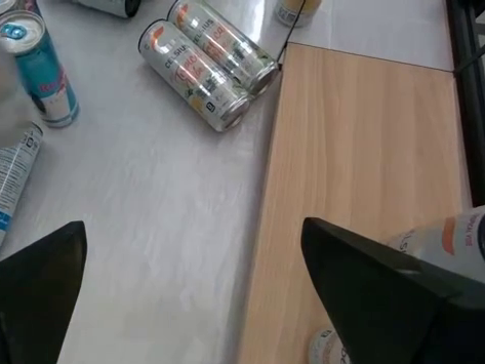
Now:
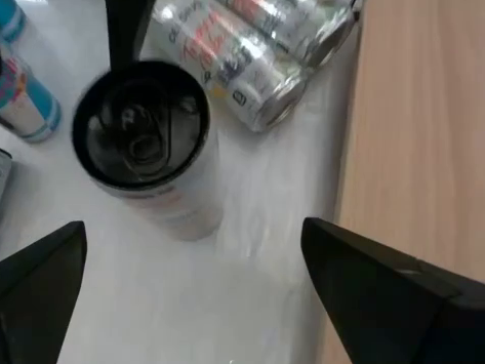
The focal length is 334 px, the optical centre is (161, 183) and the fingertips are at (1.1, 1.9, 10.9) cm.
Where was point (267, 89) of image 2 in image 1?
[227, 103]
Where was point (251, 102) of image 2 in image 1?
[218, 110]
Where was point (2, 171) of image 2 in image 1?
[37, 144]
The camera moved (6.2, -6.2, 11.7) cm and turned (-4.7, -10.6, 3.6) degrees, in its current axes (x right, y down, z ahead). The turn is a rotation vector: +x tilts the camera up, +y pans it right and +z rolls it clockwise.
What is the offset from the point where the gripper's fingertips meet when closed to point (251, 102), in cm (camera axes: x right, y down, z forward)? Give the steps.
In image 1: (218, 110)
Lens distortion: small
With the camera's turn undone = (218, 110) rotated by (4.7, 10.6, -3.6) degrees = (280, 70)
Disparity in y = 70 - 102 = -32 px
Pixels from centre = 70 - 183 = -113 px
Depth = (focal length * move down - pixels from centre * move ahead) / disparity = (334 * (-6.2) - (-113) * 11.7) / (-32) = (-2070.8 - (-1322.1)) / (-32) = -748.7 / (-32) = 23.4 cm
Right of the camera = (x - centre x) * depth / focal length = (251 - 161) * 23.4 / 334 = 6.3 cm
Down from the camera = (y - centre y) * depth / focal length = (102 - 183) * 23.4 / 334 = -5.7 cm
Offset = (right, down, depth) - fingertips = (6.3, -5.7, 23.4) - (1.1, 1.9, 10.9) = (5.2, -7.6, 12.5) cm
If I closed now, would that point be between the fingertips? no
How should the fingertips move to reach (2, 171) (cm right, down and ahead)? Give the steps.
In image 1: (37, 144)
Lens distortion: small
With the camera's turn undone = (37, 144) rotated by (4.7, 10.6, -3.6) degrees = (100, 124)
Disparity in x = 100 - 2 = 98 px
Pixels from centre = 100 - 161 = -61 px
Depth = (focal length * move right - pixels from centre * move ahead) / disparity = (334 * 6.2 - (-61) * 11.7) / 98 = (2070.8 - (-713.7)) / 98 = 2784.5 / 98 = 28.4 cm
Right of the camera = (x - centre x) * depth / focal length = (2 - 161) * 28.4 / 334 = -13.5 cm
Down from the camera = (y - centre y) * depth / focal length = (171 - 183) * 28.4 / 334 = -1.0 cm
Offset = (right, down, depth) - fingertips = (-13.5, -1.0, 28.4) - (1.1, 1.9, 10.9) = (-14.6, -2.9, 17.5) cm
If I closed now, would that point be between the fingertips? no
